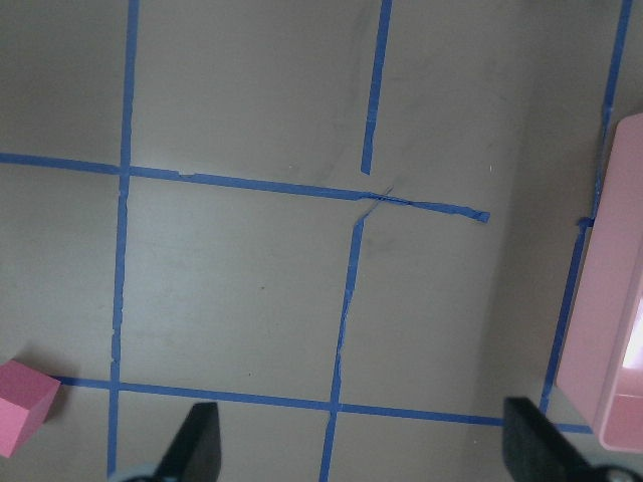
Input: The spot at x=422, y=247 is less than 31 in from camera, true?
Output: yes
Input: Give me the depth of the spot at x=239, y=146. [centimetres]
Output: Seen from the camera, the spot at x=239, y=146 lies at a depth of 46.7 cm.
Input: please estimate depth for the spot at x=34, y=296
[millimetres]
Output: The distance between the lens and the spot at x=34, y=296 is 490 mm.
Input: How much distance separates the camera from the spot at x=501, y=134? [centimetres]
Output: The depth of the spot at x=501, y=134 is 47.0 cm.
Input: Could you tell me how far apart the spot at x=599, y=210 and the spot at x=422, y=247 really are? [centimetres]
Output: As the crow flies, the spot at x=599, y=210 to the spot at x=422, y=247 is 18.7 cm.
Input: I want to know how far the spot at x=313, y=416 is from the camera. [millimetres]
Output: Measured from the camera, the spot at x=313, y=416 is 518 mm away.
